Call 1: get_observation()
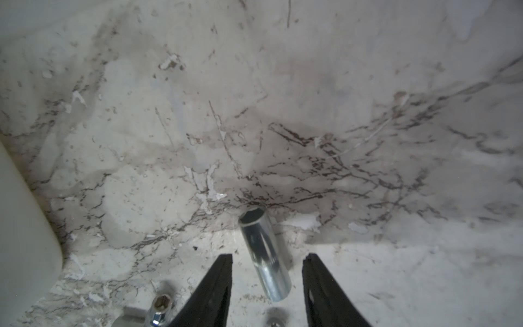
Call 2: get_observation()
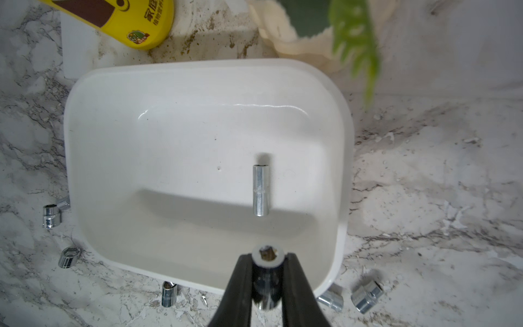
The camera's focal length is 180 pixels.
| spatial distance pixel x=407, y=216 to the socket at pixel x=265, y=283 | 162mm. |
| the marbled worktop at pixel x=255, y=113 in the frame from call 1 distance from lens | 92mm. |
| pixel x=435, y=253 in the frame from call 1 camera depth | 99mm. |
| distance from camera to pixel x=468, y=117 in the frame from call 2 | 151mm. |
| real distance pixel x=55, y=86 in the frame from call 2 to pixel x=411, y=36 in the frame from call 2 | 413mm. |
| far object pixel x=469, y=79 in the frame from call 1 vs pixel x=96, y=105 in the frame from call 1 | Pixel x=96, y=105 in the frame from call 1. |
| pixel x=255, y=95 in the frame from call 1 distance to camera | 89mm. |
